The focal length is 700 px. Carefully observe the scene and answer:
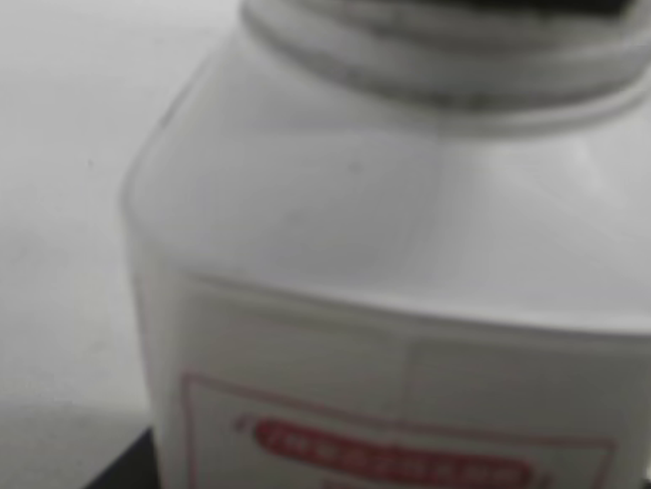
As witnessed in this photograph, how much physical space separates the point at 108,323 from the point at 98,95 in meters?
0.12

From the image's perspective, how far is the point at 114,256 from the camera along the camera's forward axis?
18.1 centimetres

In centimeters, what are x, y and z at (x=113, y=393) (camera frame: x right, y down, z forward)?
(-4.3, 3.0, 14.4)

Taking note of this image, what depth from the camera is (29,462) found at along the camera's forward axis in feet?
0.42

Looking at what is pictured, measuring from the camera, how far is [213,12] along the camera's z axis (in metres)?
0.34

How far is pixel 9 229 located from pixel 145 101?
85 millimetres

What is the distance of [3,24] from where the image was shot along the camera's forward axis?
294mm

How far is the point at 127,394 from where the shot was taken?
14.4cm

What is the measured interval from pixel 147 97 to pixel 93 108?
0.82 inches

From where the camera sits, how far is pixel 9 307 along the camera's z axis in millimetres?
162

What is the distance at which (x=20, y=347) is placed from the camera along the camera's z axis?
0.15 meters

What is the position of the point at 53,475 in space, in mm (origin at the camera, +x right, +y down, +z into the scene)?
(-48, 41, 127)

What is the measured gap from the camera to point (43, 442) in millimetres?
132

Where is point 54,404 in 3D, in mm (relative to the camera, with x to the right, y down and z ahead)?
(-53, 31, 140)

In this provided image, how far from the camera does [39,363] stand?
148 millimetres
